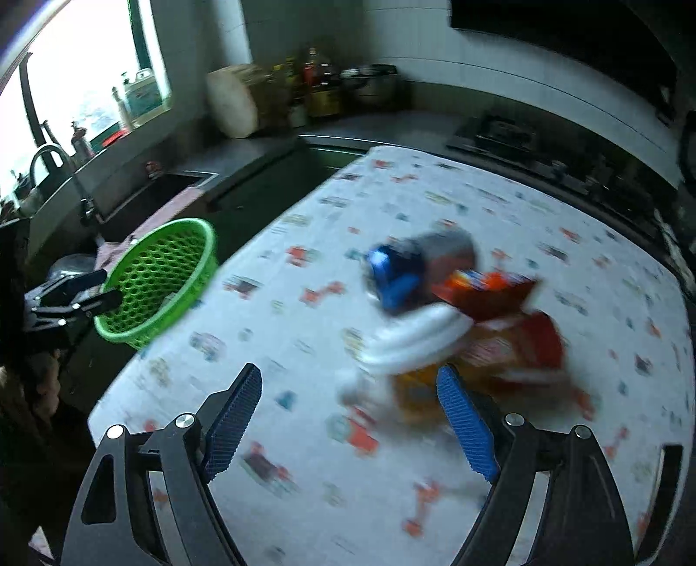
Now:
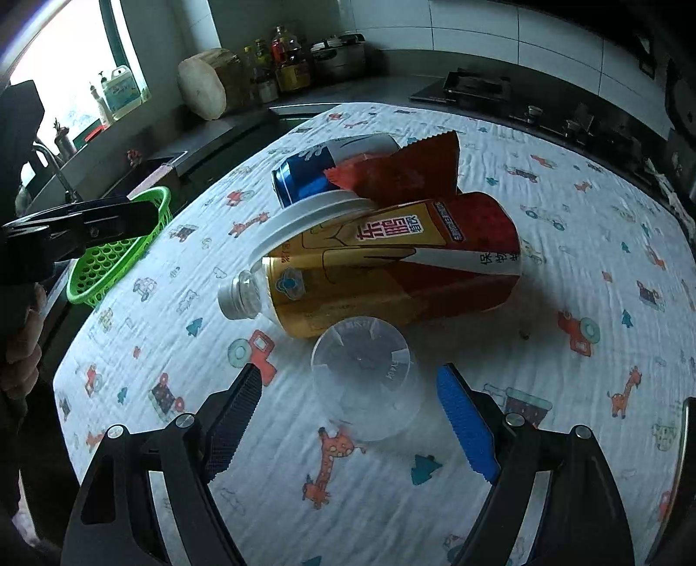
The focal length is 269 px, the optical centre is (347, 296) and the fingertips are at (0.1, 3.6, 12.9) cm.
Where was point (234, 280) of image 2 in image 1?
[355, 379]
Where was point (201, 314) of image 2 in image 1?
[292, 388]
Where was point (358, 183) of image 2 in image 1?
[456, 295]
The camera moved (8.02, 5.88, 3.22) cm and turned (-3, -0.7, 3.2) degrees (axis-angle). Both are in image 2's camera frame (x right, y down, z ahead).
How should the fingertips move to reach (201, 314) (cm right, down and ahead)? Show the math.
Same point in image 1: (292, 388)
Lens distortion: too large to triangulate
Depth ≈ 20.4 cm
Right of the camera ≈ -12.4 cm
Down from the camera ≈ 1.5 cm
Offset = (right, down, depth) − fingertips = (-12.4, 1.5, 20.4) − (0.1, 3.6, 12.9) = (-12.5, -2.1, 7.5) cm
Is that point where the fingertips would close? no
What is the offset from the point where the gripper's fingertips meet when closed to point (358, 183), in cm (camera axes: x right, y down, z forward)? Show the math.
Same point in image 1: (456, 295)
Lens distortion: too large to triangulate
Depth ≈ 15.3 cm
Right of the camera ≈ 0.7 cm
Down from the camera ≈ -6.8 cm
Offset = (right, down, depth) − fingertips = (0.7, -6.8, 15.3) − (0.1, 3.6, 12.9) = (0.6, -10.4, 2.4) cm
Is that point where the fingertips would close? no
